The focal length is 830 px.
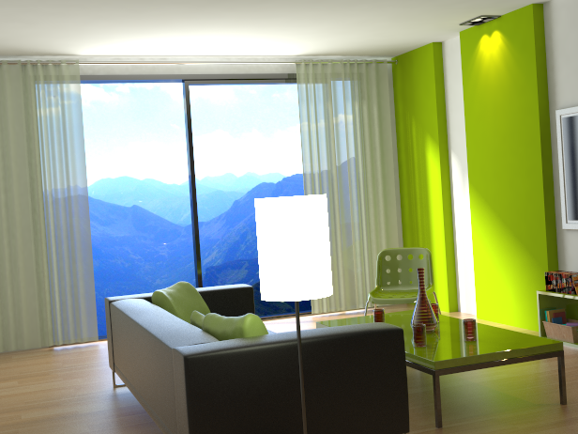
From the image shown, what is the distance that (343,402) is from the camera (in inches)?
143

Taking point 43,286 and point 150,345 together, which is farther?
point 43,286

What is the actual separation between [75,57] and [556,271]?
4662 mm

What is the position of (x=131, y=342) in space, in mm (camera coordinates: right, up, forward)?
(-890, -711, 4764)

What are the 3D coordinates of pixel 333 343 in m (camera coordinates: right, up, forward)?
(0.19, -0.55, 3.62)

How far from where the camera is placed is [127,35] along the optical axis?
6846mm

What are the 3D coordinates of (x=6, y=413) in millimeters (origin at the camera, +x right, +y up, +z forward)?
(-1764, -1227, 5274)

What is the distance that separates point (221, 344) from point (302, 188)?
432 inches

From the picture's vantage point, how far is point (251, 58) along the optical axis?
8.34m

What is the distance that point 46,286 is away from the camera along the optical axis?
7571 mm

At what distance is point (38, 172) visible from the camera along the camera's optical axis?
297 inches

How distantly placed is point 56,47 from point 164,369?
421cm

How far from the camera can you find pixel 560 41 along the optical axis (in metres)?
6.38

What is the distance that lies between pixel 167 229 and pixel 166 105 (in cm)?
212

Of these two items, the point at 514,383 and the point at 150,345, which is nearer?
the point at 150,345

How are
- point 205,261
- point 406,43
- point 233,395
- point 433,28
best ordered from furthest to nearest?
point 205,261, point 406,43, point 433,28, point 233,395

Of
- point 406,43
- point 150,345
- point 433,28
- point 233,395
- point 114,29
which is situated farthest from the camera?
point 406,43

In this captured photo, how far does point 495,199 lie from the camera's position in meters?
7.19

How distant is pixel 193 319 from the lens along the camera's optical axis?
4.42m

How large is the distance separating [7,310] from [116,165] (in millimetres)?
6795

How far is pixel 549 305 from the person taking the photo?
6447 mm

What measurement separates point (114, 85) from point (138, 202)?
6.56ft

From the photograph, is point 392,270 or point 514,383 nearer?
point 514,383
